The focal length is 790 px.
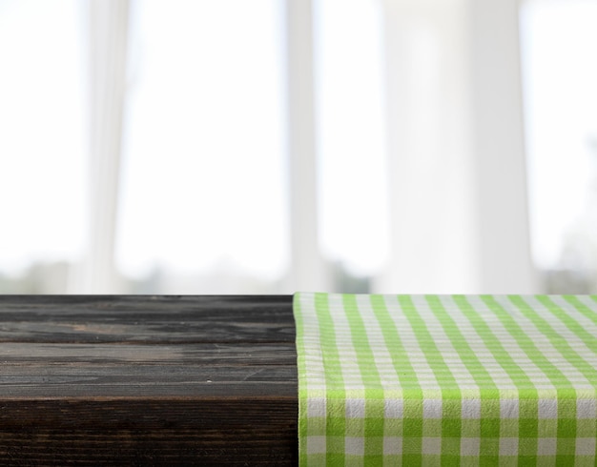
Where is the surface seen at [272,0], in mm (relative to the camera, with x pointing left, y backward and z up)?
(94, -2828, 836)

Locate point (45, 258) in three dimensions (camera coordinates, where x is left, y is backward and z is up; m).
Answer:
(0.89, -2.78, -0.09)

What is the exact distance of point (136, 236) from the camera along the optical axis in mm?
2775

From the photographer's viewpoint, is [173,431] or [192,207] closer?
[173,431]

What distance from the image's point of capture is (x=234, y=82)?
2.78 metres

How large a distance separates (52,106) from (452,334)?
2.37 metres

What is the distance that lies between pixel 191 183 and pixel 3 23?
85cm

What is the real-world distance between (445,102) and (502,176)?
35 centimetres

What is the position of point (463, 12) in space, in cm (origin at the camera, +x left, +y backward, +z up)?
(-60, -289, 81)

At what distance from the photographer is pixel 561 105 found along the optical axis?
281cm

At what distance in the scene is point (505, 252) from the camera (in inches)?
109

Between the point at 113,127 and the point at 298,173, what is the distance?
2.20ft

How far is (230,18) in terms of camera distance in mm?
2803

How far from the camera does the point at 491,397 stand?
496mm

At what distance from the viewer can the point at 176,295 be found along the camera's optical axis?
775mm

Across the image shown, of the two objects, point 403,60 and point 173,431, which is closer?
point 173,431

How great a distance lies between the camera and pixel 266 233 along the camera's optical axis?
2.79 meters

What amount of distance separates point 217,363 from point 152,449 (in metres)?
0.08

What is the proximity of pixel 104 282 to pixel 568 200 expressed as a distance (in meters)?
1.67

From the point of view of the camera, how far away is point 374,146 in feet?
9.32
